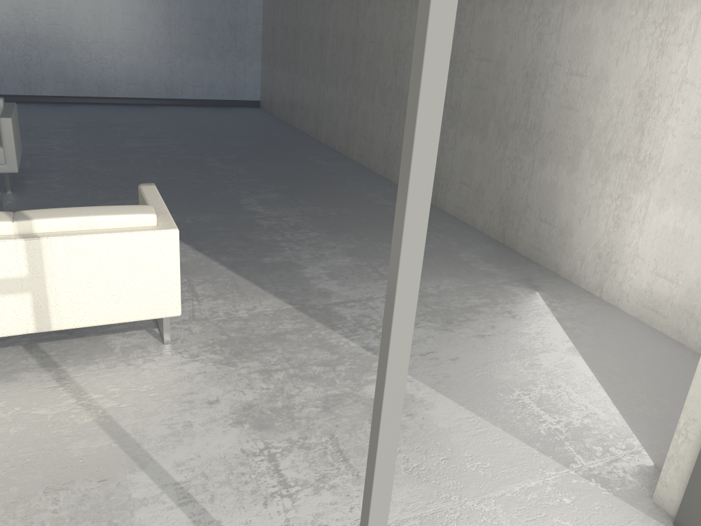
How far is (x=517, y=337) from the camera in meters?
3.29

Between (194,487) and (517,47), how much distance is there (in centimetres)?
371

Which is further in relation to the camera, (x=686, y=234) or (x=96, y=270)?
(x=686, y=234)

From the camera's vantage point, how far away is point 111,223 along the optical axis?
266 centimetres

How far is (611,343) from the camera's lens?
332cm

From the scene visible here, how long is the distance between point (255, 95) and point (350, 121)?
3.68 meters

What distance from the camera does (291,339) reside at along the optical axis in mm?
3079

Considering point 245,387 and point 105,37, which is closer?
point 245,387

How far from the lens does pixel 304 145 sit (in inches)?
300

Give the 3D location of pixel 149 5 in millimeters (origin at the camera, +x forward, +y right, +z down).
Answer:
(9015, -2983, -3817)

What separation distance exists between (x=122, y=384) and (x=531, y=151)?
10.4 feet

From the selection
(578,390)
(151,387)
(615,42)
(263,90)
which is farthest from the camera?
(263,90)

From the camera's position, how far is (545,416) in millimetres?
2639

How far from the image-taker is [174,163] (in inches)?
246

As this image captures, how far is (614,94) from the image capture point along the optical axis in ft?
12.0

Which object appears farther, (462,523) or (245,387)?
(245,387)

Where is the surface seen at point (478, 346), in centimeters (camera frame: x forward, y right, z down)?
(316, 67, 44)

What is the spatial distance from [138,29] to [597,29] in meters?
7.40

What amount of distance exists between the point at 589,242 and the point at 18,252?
3.25m

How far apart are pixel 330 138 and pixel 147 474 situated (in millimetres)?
6002

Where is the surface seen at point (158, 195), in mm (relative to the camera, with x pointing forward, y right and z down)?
(3174, -1004, -353)

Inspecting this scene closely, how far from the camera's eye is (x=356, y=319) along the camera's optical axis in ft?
11.0

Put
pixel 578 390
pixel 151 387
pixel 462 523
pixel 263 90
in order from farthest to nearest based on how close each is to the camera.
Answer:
pixel 263 90, pixel 578 390, pixel 151 387, pixel 462 523
